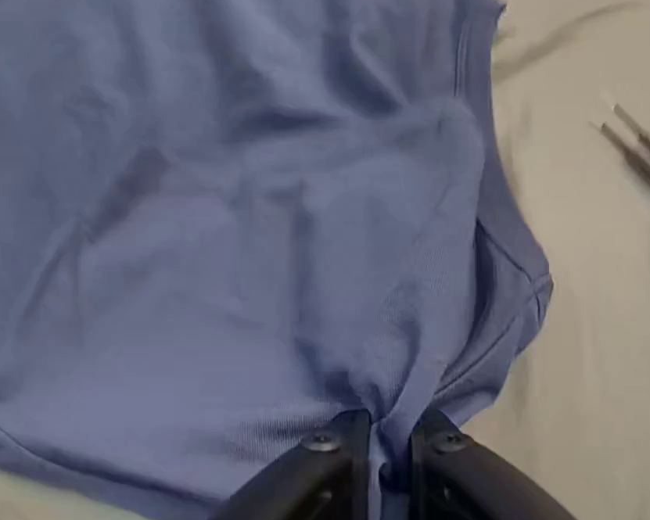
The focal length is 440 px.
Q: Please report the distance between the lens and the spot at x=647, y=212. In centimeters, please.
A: The camera is 17.6 cm from the spot at x=647, y=212.
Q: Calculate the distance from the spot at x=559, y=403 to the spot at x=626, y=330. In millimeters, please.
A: Somewhere around 45 mm.
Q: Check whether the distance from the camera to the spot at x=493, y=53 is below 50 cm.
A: Yes
